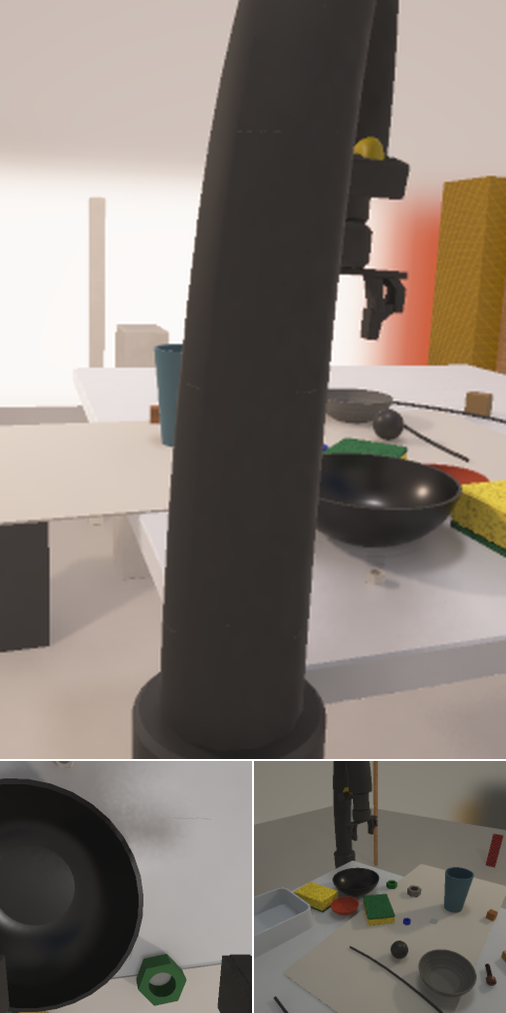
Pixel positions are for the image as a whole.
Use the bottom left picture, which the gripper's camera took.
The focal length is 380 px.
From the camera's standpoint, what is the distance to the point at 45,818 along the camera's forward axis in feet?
0.822

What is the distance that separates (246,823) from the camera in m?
0.275

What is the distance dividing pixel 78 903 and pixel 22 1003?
8.0 cm

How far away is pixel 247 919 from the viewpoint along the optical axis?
295 millimetres

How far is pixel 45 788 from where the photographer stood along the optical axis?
8.40 inches

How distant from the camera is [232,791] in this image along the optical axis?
26.8 cm

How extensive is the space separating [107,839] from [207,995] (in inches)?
6.15

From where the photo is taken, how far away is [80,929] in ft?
0.909

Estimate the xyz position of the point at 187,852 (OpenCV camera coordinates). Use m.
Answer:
(0.045, -0.025, 0.277)

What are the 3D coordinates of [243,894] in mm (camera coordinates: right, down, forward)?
(88, 6, 289)

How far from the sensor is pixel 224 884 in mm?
286

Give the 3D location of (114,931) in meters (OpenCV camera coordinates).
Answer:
(-0.008, 0.030, 0.260)

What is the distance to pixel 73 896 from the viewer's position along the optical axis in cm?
27.5

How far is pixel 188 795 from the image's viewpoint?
0.874 feet
